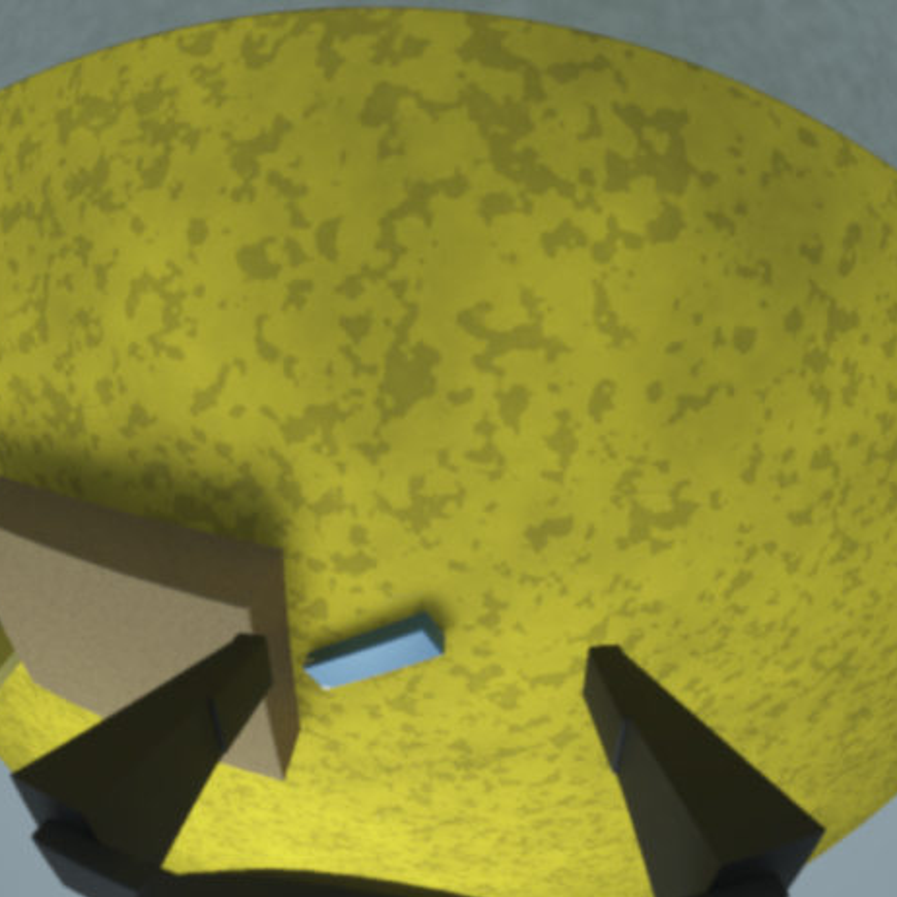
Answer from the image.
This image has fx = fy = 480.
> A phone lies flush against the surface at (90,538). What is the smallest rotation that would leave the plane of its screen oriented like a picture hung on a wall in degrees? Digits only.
0
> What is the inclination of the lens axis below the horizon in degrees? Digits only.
67
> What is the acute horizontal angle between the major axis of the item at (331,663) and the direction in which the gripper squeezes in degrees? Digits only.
29
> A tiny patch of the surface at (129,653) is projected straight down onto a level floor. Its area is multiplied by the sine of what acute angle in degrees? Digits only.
90
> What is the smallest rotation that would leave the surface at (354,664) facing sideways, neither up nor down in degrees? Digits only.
88
